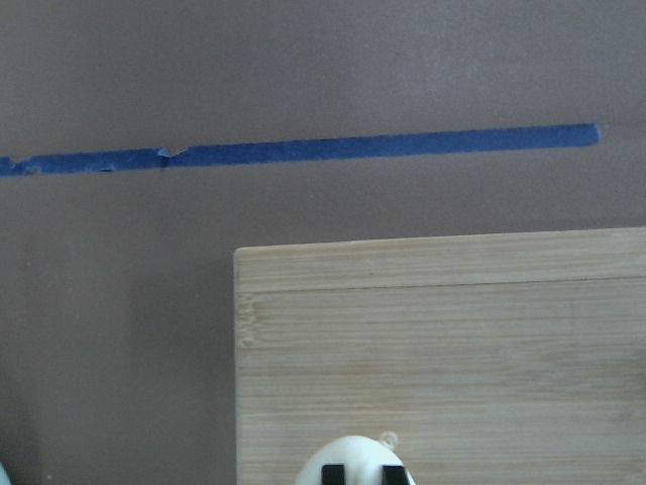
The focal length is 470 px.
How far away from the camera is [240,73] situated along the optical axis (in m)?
0.226

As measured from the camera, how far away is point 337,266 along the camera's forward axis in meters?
0.196

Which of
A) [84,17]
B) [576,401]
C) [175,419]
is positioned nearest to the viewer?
[576,401]

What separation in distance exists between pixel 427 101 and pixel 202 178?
11.2 cm

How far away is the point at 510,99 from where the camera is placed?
0.213m

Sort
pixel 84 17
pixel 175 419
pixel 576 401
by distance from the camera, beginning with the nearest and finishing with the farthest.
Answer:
pixel 576 401, pixel 175 419, pixel 84 17

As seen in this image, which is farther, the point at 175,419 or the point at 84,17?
the point at 84,17

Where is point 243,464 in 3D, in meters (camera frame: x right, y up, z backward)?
(-0.033, -0.091, -0.190)

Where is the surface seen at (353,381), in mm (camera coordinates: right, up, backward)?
(12, -57, -189)

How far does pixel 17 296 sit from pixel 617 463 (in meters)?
0.271

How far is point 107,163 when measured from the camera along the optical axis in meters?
0.228

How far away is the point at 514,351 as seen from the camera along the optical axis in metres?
0.184

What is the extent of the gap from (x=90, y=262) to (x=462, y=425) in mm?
182

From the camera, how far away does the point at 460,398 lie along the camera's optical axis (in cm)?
18.4

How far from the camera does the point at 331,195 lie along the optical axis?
216 mm

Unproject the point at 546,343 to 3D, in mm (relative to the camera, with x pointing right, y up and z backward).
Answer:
(87, -40, -183)

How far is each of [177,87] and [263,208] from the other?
7.5 centimetres

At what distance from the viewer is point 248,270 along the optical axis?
199 millimetres

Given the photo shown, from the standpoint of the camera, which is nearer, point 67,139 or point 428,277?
point 428,277

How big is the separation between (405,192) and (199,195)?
0.097 metres

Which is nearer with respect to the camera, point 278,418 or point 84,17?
point 278,418

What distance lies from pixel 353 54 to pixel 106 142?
12.8cm

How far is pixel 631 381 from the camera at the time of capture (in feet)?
0.586
